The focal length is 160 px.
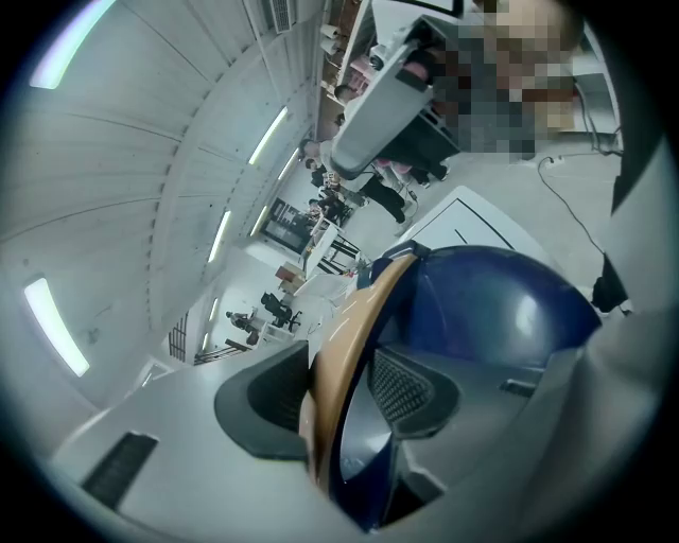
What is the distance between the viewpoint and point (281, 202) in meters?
4.950

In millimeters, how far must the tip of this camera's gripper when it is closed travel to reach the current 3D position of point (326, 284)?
1178

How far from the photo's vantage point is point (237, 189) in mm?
3191

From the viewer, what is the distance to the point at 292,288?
4.951 m

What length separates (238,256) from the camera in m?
4.469

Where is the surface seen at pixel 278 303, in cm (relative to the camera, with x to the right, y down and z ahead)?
(-135.7, 87.1, 349.8)

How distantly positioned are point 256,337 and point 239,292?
88.99 inches

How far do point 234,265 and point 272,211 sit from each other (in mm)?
2133

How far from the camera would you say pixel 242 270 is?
458.0 cm

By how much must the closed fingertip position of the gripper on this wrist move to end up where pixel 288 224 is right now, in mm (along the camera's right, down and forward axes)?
(-1664, -1456, 5022)

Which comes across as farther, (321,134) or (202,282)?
(321,134)

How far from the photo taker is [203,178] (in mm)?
1870

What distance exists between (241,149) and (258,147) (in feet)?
1.337

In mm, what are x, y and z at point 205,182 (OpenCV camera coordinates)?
(-2156, -1360, 1987)

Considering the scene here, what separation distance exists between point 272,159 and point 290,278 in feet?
11.975

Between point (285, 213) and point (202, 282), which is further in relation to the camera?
point (285, 213)

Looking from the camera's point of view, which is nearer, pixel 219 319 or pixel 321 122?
pixel 321 122

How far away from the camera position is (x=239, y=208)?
3.901m

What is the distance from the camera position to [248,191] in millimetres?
3846

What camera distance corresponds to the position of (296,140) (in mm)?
4281

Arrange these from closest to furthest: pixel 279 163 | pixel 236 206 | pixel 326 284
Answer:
pixel 326 284 < pixel 236 206 < pixel 279 163

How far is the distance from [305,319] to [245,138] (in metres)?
3.891

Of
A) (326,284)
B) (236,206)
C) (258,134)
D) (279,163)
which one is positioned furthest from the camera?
(279,163)

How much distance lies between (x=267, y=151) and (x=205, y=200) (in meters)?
2.151

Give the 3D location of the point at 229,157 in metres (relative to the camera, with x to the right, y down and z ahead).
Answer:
(-1.905, -1.924, 2.181)

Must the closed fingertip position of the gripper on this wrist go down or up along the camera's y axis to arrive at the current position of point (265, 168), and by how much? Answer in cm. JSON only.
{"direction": "up", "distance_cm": 286.5}
